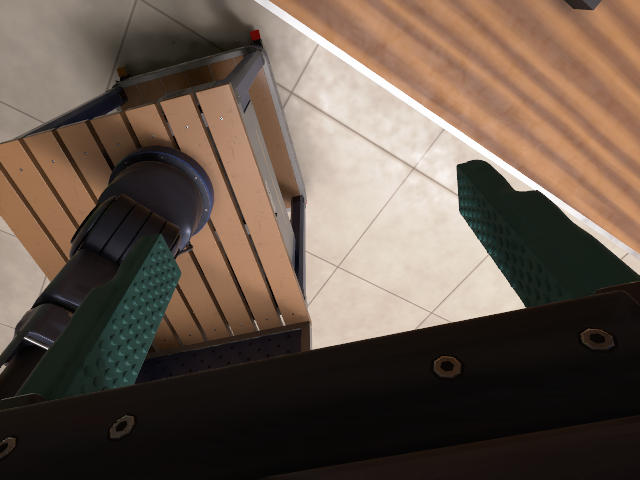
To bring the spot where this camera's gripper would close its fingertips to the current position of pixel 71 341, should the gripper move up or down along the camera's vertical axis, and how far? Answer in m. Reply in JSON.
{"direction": "down", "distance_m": 0.033}

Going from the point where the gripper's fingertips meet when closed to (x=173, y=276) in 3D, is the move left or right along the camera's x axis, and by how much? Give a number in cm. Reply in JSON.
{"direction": "left", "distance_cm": 5.2}

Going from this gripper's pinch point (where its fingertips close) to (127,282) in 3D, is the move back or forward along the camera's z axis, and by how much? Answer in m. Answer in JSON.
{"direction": "back", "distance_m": 0.026}

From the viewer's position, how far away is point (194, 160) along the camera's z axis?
79.4 cm

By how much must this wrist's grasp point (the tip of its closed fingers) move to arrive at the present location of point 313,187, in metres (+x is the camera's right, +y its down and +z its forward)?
(-0.024, -0.222, 1.601)

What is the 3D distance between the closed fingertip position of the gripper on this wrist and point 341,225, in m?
1.710

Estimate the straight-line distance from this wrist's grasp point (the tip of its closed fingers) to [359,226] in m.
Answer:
1.723

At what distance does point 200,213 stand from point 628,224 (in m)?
0.932

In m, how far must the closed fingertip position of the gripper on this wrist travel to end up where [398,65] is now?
0.651

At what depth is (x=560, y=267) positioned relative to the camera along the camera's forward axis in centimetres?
8.8

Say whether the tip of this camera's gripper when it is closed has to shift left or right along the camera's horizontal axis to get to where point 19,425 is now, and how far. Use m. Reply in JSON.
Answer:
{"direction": "left", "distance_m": 0.047}

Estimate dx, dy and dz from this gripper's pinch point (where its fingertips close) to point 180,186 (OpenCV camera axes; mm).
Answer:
(-252, -92, 586)

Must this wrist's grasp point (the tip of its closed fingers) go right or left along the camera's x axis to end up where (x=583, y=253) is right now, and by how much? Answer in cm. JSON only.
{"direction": "right", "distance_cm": 6.2}

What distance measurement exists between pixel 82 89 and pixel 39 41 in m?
0.191

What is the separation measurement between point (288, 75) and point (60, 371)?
1.556 metres

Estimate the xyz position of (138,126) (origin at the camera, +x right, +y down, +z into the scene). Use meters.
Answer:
(-0.344, -0.215, 0.763)

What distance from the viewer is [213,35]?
4.698ft

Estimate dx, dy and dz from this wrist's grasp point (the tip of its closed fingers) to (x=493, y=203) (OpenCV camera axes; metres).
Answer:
(0.053, -0.004, -0.038)

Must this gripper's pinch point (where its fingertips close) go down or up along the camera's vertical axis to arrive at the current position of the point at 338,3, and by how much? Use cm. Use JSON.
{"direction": "up", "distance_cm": 38.0}

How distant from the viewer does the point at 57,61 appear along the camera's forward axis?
1.460 m
